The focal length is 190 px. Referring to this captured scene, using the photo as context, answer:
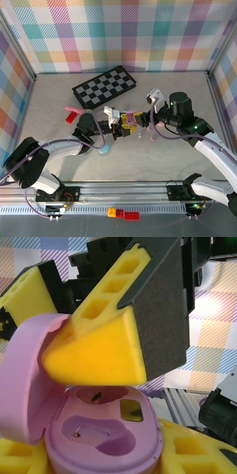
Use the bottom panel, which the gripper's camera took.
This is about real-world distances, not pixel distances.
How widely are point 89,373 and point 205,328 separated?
0.658 m

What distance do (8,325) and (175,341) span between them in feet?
0.385

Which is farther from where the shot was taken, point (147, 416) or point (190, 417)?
point (190, 417)

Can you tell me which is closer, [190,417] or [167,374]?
[190,417]

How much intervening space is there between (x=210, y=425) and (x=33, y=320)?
37.7 centimetres

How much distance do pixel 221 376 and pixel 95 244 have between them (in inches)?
27.78

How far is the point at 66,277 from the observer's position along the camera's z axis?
60.2 centimetres

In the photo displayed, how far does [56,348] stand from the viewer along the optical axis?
6.6 centimetres

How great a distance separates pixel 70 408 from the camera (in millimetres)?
70

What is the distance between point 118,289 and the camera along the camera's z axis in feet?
0.248

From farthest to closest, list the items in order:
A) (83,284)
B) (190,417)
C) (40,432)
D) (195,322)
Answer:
(195,322)
(190,417)
(83,284)
(40,432)

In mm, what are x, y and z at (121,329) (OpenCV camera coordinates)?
(1, -8, 62)

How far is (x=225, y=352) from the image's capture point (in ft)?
2.223

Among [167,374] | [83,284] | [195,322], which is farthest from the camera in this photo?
[167,374]

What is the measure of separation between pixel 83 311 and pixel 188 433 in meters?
0.058

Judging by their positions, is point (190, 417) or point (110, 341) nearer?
point (110, 341)

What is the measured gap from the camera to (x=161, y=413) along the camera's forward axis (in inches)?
22.24

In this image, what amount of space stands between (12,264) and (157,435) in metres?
0.707

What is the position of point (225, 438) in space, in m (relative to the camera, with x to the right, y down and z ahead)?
(0.176, 0.137, 0.330)

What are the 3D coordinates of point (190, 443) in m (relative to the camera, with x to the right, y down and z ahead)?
(0.025, 0.030, 0.068)

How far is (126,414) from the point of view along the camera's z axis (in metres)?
0.068

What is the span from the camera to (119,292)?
2.71 inches

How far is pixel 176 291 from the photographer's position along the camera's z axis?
75mm
